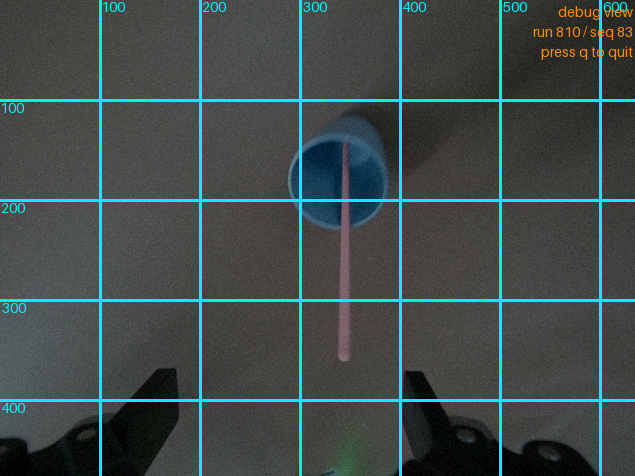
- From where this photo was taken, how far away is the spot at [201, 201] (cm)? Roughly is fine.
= 44
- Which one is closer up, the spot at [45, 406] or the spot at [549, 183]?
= spot at [549, 183]
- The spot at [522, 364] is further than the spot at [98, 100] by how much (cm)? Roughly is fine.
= 11
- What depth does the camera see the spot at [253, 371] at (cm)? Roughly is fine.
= 59
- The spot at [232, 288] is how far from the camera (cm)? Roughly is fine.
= 51
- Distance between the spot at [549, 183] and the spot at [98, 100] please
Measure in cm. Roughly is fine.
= 46
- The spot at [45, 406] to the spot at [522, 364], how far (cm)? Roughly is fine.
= 86
